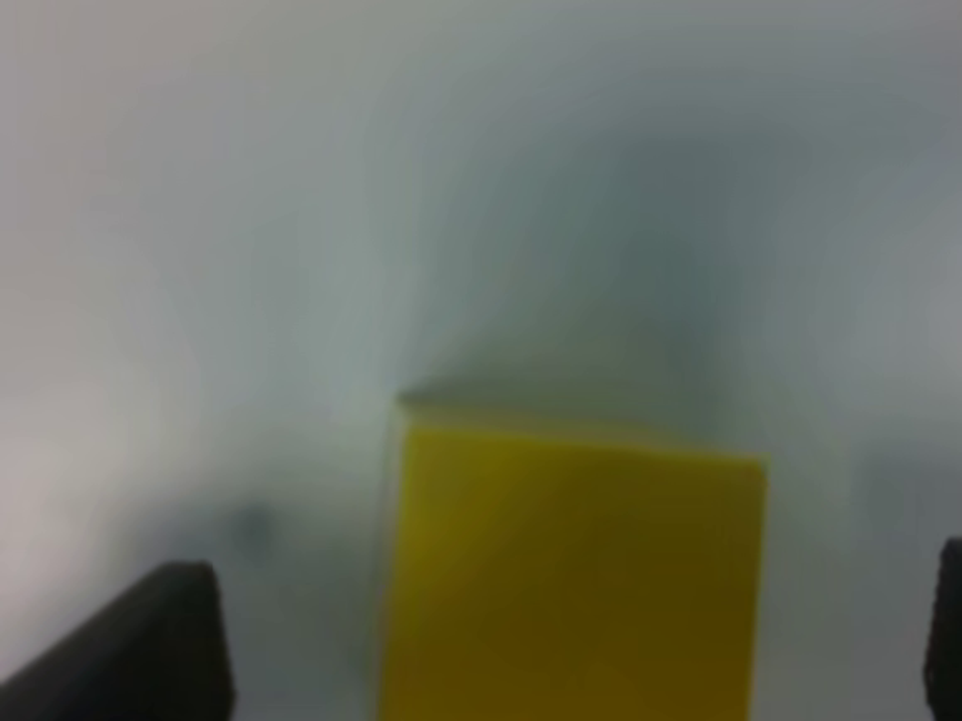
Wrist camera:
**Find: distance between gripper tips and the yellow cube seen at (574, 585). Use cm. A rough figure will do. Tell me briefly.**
About 2 cm from the yellow cube seen at (574, 585).

